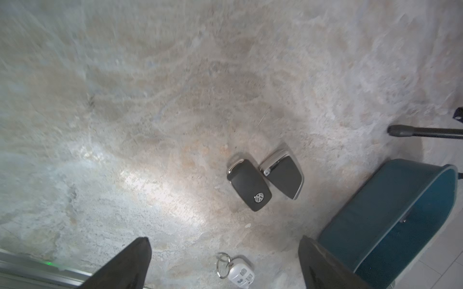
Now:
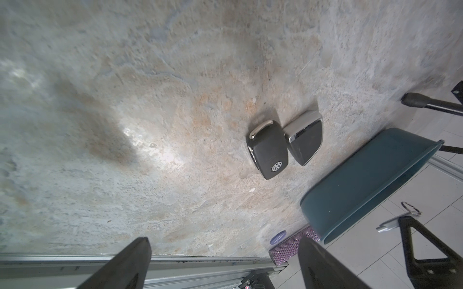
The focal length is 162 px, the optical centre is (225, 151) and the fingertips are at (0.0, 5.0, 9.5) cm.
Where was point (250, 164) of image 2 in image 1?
[237, 198]
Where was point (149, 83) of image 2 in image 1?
[152, 142]
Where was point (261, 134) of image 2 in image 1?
[235, 169]
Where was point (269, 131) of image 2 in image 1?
[241, 166]
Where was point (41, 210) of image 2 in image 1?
[82, 229]
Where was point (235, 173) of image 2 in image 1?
[225, 206]
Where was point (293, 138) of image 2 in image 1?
[268, 172]
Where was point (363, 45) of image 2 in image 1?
[309, 99]
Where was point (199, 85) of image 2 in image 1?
[182, 140]
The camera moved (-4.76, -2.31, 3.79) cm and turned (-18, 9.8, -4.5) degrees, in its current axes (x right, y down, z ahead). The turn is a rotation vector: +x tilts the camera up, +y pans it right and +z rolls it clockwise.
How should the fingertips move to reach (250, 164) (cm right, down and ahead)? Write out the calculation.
Same point in image 1: (237, 198)
Lens distortion: small
Corrected for the turn = (237, 198) rotated by (18, -9.8, 4.5) degrees = (207, 146)
Shift in x = 207 - 250 = -43 px
Pixels from centre = 207 - 225 = -18 px
Depth = (focal length * move right - pixels from centre * move ahead) / shift = (162 * (-4.76) - (-18) * 3.79) / (-43) = (-771.12 - (-68.22)) / (-43) = -702.9 / (-43) = 16.3 cm
Right of the camera = (x - centre x) * depth / focal length = (250 - 225) * 16.3 / 162 = 2.5 cm
Down from the camera = (y - centre y) * depth / focal length = (164 - 151) * 16.3 / 162 = 1.3 cm
From the fingertips = (right, down, depth) - fingertips = (2.5, 1.3, 16.3) - (0.0, 5.0, 9.5) = (2.5, -3.7, 6.8) cm
If I closed now, would that point be between the fingertips? no
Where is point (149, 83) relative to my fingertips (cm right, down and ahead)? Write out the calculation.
Same point in image 1: (152, 142)
Lens distortion: small
Corrected for the turn = (152, 142) rotated by (18, -9.8, 4.5) degrees = (111, 76)
Shift in x = 111 - 149 = -38 px
Pixels from centre = 111 - 225 = -114 px
Depth = (focal length * move right - pixels from centre * move ahead) / shift = (162 * (-4.76) - (-114) * 3.79) / (-38) = (-771.12 - (-432.06)) / (-38) = -339.06 / (-38) = 8.9 cm
Right of the camera: about -4.2 cm
Down from the camera: about -3.5 cm
From the fingertips = (right, down, depth) - fingertips = (-4.2, -3.5, 8.9) - (0.0, 5.0, 9.5) = (-4.2, -8.5, -0.6) cm
If I closed now, would that point be between the fingertips? no
